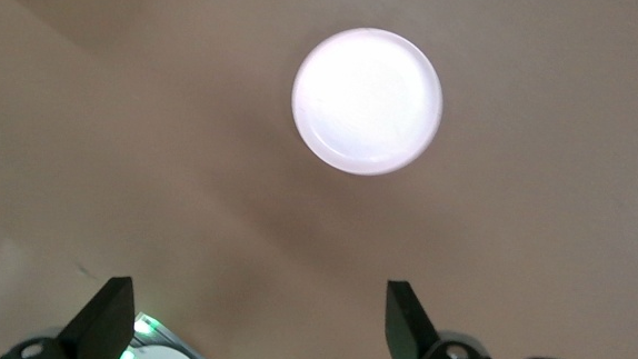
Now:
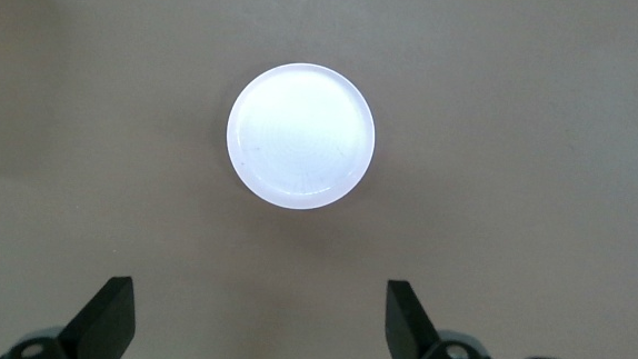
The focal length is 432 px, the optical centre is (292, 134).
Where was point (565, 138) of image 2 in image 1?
[617, 192]
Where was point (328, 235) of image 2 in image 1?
[356, 202]
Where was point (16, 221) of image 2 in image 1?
[77, 90]
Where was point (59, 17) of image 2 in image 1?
out of view
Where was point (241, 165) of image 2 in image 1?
[300, 109]
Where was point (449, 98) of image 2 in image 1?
[519, 115]
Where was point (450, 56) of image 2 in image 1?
[536, 75]
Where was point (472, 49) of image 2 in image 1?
[560, 76]
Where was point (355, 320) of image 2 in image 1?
[351, 289]
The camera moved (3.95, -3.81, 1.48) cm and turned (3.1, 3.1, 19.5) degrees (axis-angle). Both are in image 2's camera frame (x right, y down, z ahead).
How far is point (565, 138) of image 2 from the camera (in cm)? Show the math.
In image 1: (617, 192)
Lens distortion: small
Corrected for the turn = (617, 192) rotated by (-3.1, -3.1, -19.5) degrees = (587, 108)
Shift in y = 108 - 138 = -30 px
Pixels from centre = 108 - 134 = -26 px
Depth = (focal length × move down - pixels from centre × move ahead) / shift = (432 × (-3.81) - (-26) × 1.48) / (-30) = (-1645.92 - (-38.48)) / (-30) = -1607.44 / (-30) = 53.6 cm
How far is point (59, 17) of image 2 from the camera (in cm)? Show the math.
In image 1: out of view, so can't triangulate
Depth by eye ≈ 54.6 cm
